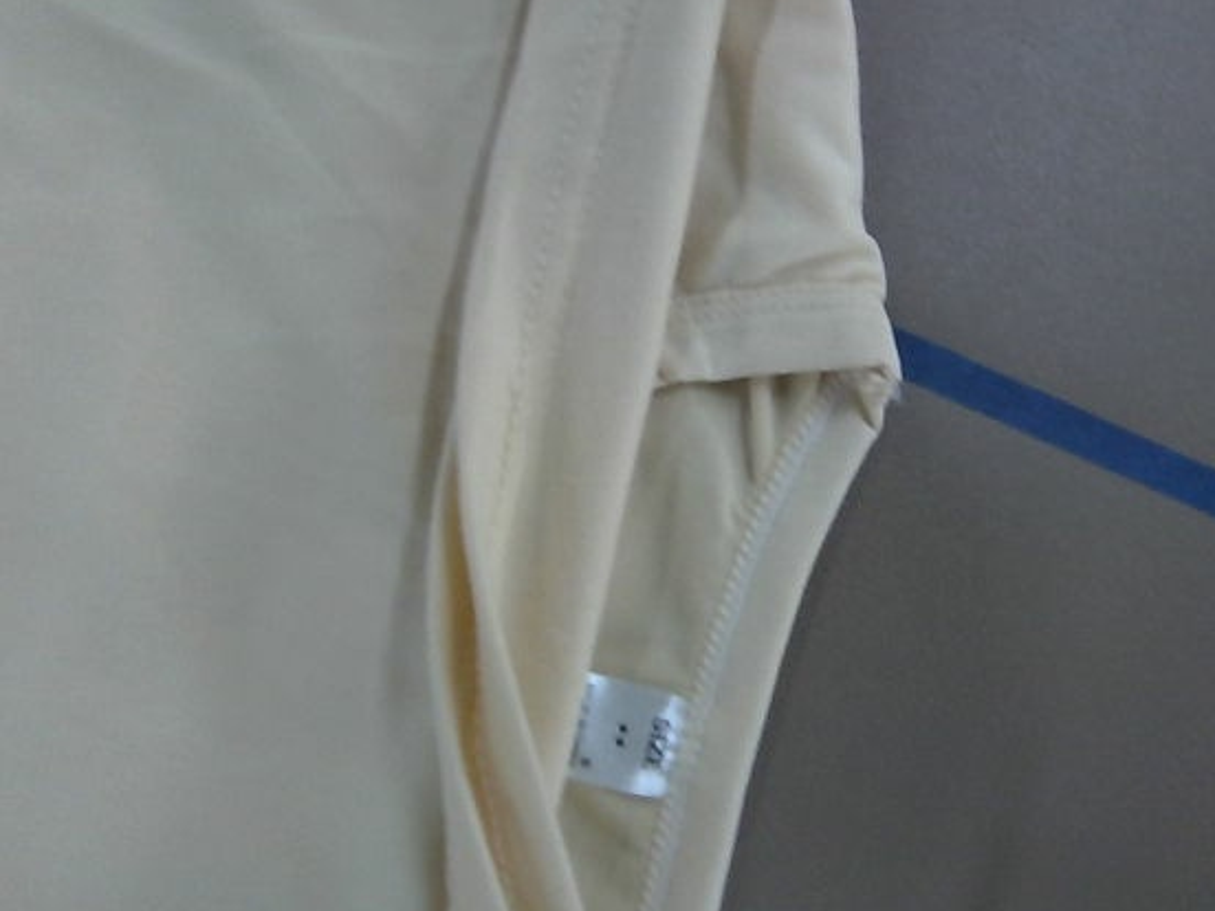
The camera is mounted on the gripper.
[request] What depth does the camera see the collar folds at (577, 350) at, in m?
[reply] Close to 0.201 meters.
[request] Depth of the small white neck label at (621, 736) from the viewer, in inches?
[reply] The depth is 8.0 inches.
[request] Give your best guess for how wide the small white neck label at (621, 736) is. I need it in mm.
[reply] 20 millimeters, roughly.
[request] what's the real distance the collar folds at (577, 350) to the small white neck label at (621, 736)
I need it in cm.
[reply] Roughly 7.7 centimeters.
